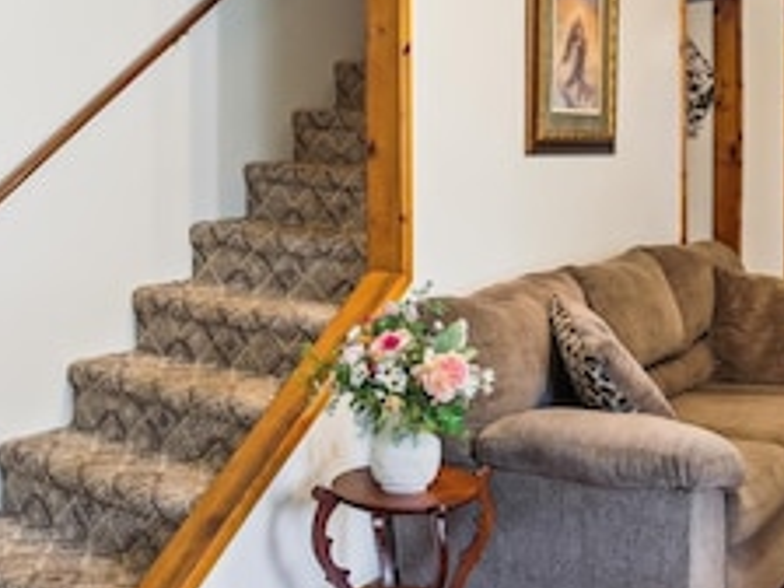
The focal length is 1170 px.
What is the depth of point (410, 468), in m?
2.674
